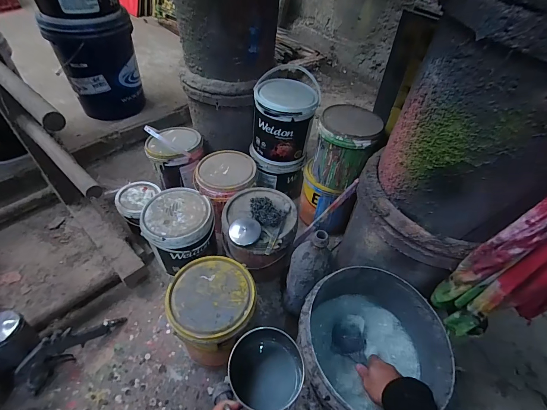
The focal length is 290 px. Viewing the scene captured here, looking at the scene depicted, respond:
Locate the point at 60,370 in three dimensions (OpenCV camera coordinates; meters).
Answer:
(-0.486, 0.377, 0.670)

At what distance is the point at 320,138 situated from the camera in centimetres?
77.0

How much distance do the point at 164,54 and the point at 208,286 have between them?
182.0 centimetres

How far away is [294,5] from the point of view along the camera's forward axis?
2.082m

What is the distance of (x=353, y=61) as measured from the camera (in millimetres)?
1879

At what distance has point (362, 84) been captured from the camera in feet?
5.923

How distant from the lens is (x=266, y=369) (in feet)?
1.109

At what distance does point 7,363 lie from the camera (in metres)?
0.636

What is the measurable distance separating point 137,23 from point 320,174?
2142mm

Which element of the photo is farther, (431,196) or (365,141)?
(365,141)

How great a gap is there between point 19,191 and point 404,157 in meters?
1.249

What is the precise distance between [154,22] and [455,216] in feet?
8.361

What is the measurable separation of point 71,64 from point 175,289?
1058 millimetres

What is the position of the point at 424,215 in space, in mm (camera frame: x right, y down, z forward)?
(260, 19, 508)

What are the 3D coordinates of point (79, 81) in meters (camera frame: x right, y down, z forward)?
(-0.796, -0.507, 1.207)

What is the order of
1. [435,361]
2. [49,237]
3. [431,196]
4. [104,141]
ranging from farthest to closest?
1. [104,141]
2. [49,237]
3. [435,361]
4. [431,196]

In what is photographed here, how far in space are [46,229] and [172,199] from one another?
19.35 inches

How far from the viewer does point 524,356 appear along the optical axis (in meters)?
0.771

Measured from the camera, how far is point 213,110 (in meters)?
0.922

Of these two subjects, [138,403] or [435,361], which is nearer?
[435,361]

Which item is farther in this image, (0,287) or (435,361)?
(0,287)

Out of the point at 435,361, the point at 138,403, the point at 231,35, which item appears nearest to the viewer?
the point at 435,361

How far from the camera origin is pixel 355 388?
55.9 cm
